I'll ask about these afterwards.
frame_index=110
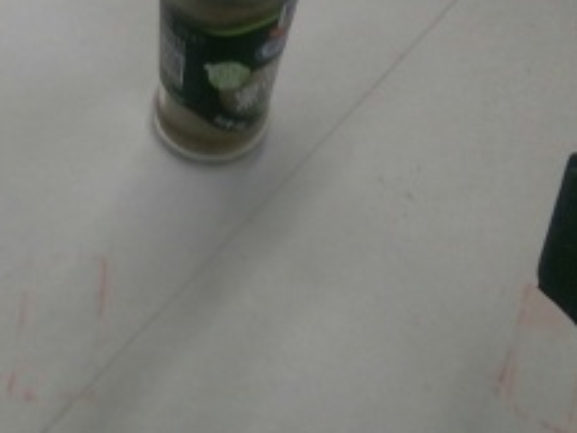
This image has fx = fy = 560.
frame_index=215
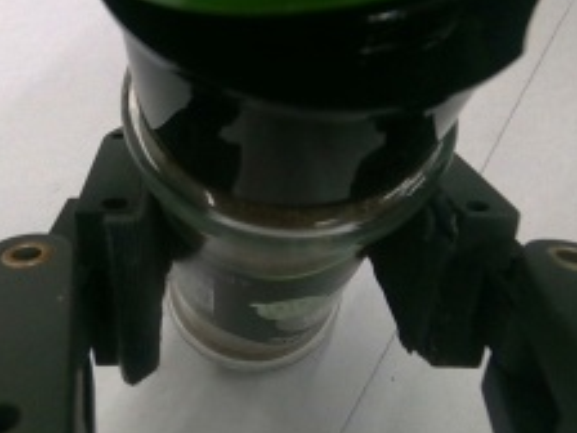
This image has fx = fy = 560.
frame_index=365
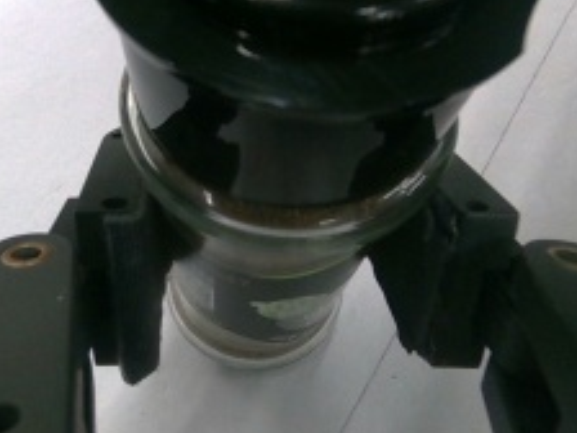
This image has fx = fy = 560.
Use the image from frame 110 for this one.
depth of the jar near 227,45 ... 14.2 cm.
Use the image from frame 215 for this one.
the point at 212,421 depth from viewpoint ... 12.5 cm.
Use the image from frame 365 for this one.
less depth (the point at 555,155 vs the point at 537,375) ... The point at 537,375.
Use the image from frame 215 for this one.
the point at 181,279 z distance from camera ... 8.8 cm.
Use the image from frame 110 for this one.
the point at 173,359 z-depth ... 15.9 cm.
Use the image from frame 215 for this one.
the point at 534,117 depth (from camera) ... 17.5 cm.
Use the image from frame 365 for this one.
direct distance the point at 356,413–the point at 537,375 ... 8.4 cm.
